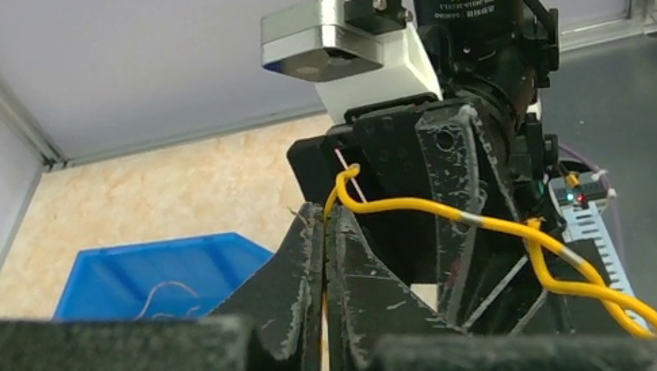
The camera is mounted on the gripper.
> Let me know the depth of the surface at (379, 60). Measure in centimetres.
24.4
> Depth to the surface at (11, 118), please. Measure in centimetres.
98.5
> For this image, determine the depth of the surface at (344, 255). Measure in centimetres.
11.3
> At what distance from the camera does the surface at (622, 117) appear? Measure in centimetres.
75.3
